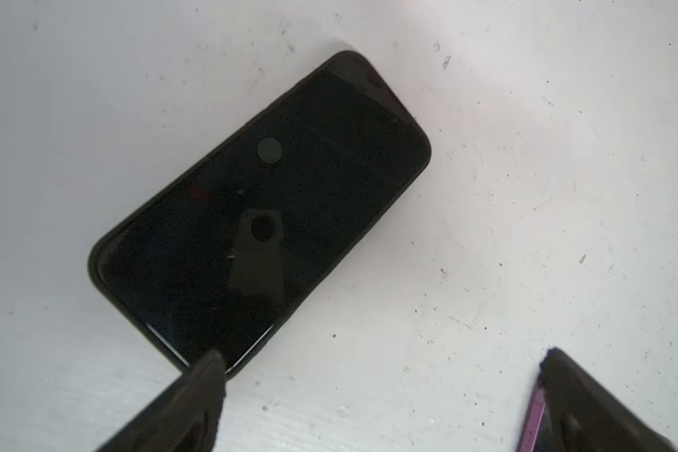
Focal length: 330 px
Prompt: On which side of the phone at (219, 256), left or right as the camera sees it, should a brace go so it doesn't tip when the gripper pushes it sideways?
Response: Left

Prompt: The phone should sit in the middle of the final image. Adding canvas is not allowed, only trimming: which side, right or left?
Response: Right

